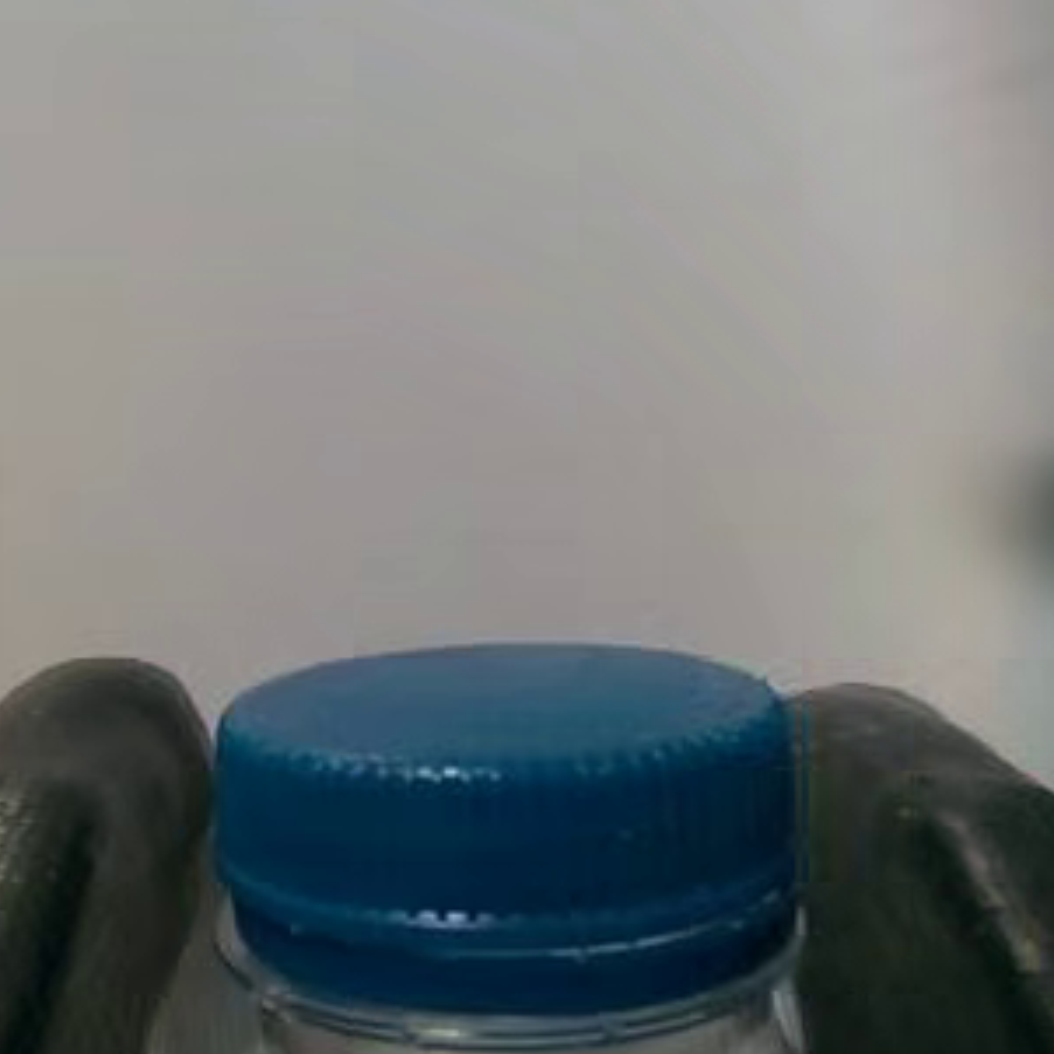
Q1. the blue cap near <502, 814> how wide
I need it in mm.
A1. Just about 31 mm.

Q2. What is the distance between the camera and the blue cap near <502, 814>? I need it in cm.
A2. Its depth is about 6.9 cm.

